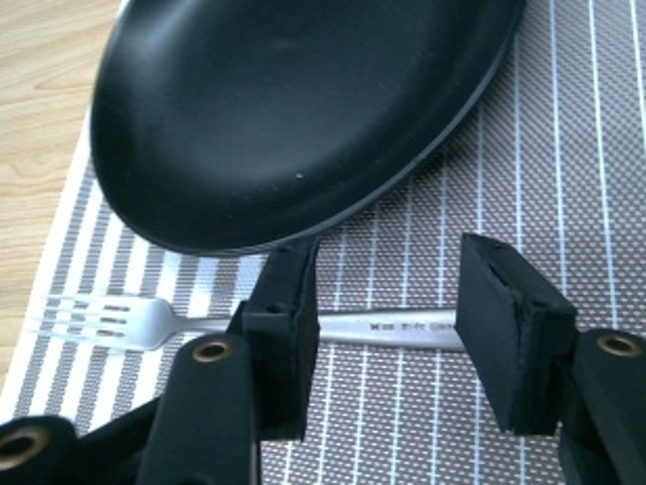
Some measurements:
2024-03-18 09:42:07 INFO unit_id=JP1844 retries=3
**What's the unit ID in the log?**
The unit ID is JP1844.

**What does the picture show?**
A robot gripper's two black fingers are over a metal fork lying on a striped placemat, next to a black dish on a wooden surface.

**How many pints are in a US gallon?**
Eight pints

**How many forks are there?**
Just one

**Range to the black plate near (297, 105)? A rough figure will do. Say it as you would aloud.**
Twenty centimetres.

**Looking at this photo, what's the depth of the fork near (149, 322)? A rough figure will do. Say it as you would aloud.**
Twenty centimetres.

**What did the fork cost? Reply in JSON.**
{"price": null, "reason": "can't tell from the photo"}

